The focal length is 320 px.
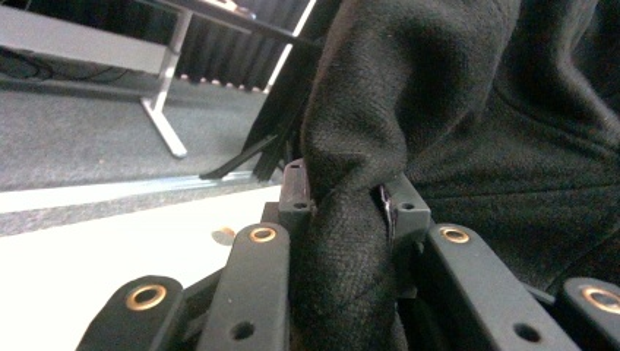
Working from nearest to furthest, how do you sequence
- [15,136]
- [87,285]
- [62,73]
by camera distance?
[87,285] → [15,136] → [62,73]

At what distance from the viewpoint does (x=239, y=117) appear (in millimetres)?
2178

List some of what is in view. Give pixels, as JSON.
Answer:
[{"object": "black hat", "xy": [410, 125]}]

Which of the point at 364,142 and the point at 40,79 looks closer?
the point at 364,142

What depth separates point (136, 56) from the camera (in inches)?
57.48

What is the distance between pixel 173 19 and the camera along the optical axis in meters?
1.71

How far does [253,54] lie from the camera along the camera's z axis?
2268mm

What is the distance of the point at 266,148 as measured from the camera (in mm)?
1652

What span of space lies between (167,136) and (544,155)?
1644mm

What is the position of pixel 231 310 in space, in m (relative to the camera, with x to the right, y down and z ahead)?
(-0.013, 0.022, 0.053)

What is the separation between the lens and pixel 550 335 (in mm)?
47

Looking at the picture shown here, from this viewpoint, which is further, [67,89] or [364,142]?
[67,89]

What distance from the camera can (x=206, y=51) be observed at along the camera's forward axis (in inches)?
81.02

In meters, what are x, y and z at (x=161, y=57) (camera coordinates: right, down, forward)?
(-0.720, -0.572, 1.529)

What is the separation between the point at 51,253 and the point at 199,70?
1967 millimetres

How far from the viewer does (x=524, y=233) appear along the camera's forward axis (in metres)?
0.15

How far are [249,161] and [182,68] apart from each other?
820 millimetres

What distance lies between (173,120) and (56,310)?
5.155 ft
